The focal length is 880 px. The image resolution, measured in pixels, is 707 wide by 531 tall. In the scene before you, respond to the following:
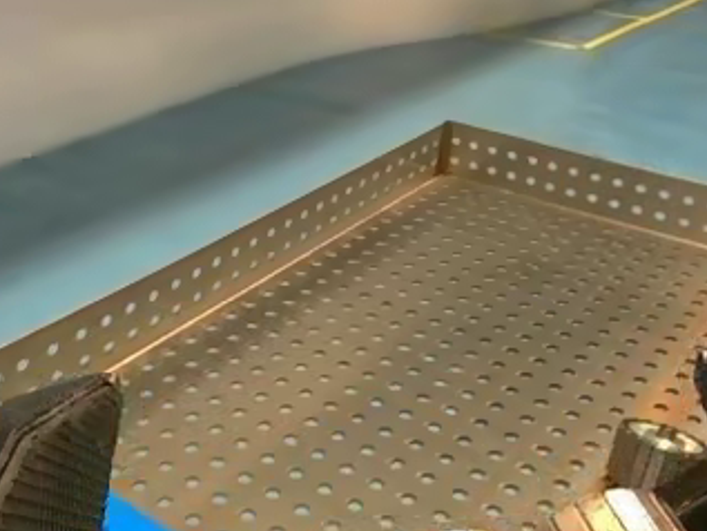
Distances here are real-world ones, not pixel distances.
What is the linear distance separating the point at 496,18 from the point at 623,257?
1.796 feet

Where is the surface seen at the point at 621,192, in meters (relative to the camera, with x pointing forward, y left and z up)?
(0.563, -0.170, 0.045)

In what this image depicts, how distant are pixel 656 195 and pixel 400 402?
0.835ft

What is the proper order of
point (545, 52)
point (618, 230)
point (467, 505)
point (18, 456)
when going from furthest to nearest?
point (545, 52), point (618, 230), point (467, 505), point (18, 456)

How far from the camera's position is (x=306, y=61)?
83.9cm

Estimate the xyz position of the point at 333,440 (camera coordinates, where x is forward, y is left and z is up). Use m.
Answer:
(0.368, 0.008, -0.074)

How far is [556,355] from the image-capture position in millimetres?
424

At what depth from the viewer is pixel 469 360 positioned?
1.376 feet

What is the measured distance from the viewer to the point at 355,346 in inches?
16.86

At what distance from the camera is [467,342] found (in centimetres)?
43.3

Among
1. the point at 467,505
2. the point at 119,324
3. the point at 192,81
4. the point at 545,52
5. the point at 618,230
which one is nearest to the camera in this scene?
the point at 467,505

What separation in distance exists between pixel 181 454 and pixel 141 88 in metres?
0.428

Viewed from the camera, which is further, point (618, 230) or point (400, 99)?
point (400, 99)

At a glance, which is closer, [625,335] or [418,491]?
[418,491]

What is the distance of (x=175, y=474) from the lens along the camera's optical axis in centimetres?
35.0

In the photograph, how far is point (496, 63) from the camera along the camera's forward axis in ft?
2.783

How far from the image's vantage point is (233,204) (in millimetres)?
576

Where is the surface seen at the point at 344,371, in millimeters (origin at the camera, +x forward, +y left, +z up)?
(411, 4, -50)

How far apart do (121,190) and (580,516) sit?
0.475 meters

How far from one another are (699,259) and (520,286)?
0.382 feet

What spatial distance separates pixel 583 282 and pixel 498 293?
0.052 metres

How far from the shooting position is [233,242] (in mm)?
474
